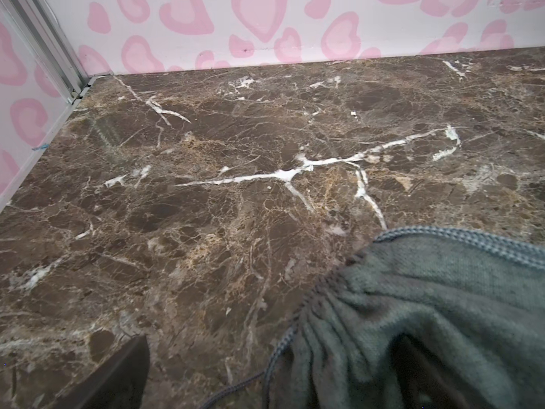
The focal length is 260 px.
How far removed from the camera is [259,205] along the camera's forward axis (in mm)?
214

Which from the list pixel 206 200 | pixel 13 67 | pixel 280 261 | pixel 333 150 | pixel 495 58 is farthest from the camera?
pixel 495 58

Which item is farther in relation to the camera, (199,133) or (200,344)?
(199,133)

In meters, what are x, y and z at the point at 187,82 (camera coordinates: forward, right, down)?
(0.334, -0.111, -0.149)

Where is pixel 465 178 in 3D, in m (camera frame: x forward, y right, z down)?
(0.222, 0.166, -0.021)

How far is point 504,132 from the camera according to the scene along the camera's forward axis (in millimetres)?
253

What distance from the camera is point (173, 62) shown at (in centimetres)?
38.3

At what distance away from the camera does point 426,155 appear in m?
0.240

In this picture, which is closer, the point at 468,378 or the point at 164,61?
the point at 468,378

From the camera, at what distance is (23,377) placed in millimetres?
148

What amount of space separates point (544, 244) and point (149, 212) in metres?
0.299

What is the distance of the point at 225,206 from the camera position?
0.215 m

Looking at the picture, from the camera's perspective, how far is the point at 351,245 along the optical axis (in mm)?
189

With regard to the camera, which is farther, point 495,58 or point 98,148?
point 495,58

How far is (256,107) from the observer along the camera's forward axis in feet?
0.970

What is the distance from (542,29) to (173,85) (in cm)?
52.7

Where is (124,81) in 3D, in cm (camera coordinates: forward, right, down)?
(34.3, -20.0, -15.5)

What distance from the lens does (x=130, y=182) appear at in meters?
0.234

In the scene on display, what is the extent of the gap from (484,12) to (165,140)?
451 millimetres

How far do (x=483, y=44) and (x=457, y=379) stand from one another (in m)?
0.482

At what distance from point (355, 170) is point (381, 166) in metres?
0.024

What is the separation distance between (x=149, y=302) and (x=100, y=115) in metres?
0.237

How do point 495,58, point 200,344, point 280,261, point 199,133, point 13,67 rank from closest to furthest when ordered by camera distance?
point 200,344, point 280,261, point 199,133, point 13,67, point 495,58
